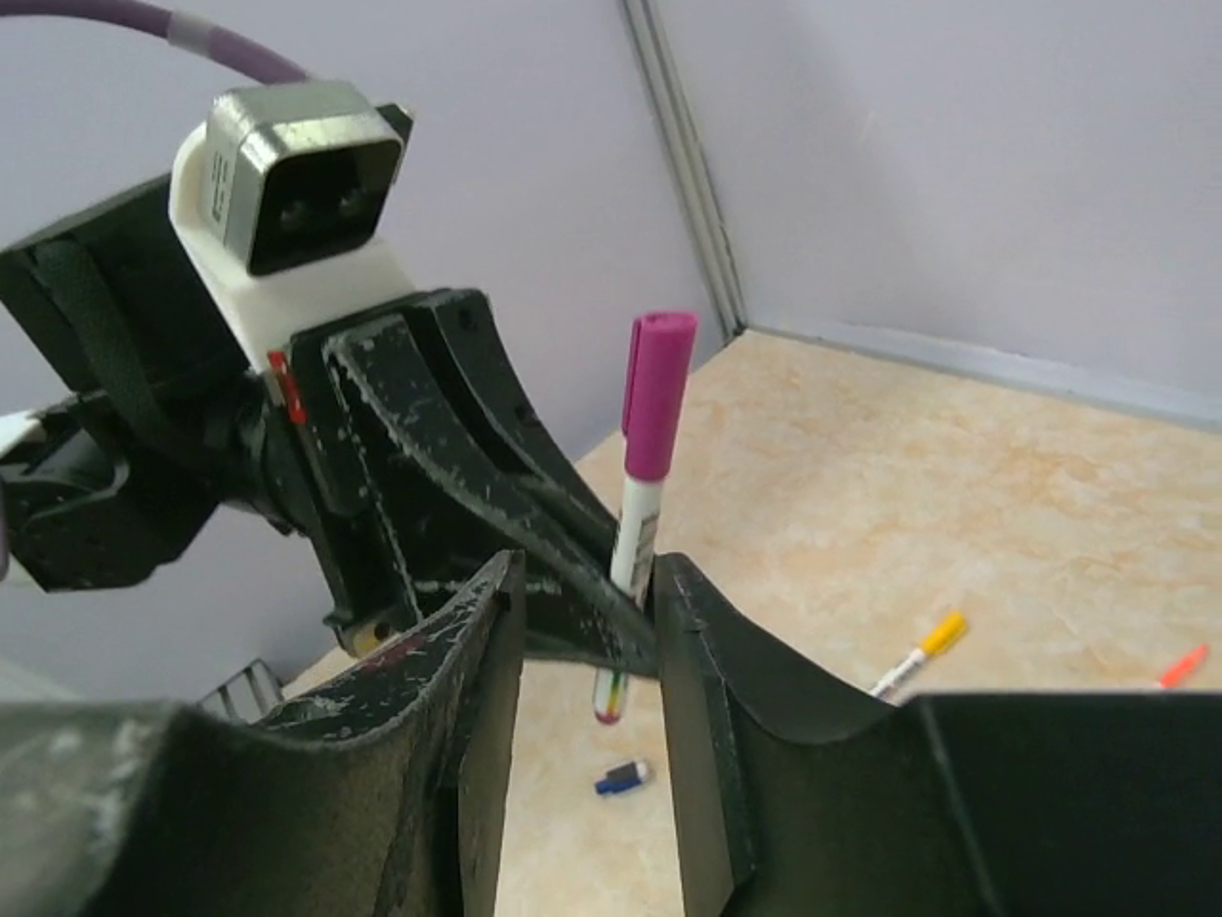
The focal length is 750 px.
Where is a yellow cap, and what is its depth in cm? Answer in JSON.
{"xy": [948, 631], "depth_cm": 53.3}
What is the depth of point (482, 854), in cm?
9.5
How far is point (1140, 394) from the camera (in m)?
0.656
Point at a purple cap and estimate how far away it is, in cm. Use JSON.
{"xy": [663, 335], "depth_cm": 15.5}
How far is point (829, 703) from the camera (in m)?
0.077
